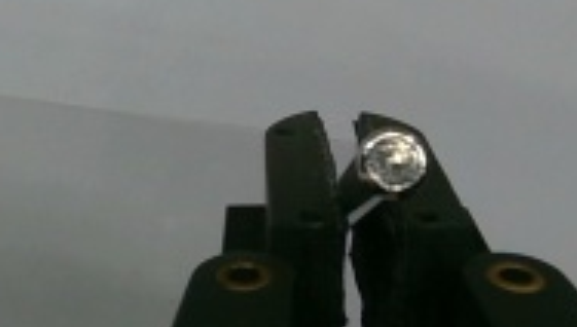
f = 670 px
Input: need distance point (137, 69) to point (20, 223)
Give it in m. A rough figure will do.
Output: 0.06 m.
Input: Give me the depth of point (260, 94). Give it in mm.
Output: 230 mm.
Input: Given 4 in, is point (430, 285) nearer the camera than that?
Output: Yes.
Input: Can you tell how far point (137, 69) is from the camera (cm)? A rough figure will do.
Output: 23 cm.
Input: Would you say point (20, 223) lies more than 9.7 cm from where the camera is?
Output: Yes.
